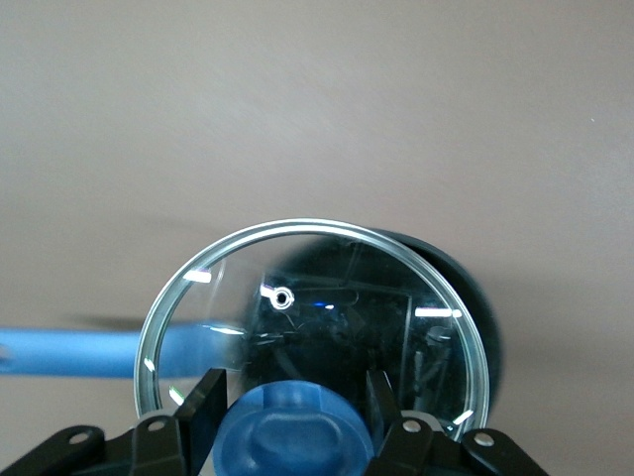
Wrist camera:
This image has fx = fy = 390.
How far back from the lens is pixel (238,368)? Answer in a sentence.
It's about 244 mm away.
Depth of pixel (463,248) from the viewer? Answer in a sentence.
Pixel (463,248) sits about 314 mm away.
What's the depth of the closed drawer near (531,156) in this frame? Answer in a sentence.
The camera can't see the closed drawer from here.
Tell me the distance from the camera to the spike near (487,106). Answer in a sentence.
I'd need a view that shows the spike, and this one doesn't.
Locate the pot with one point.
(468,290)
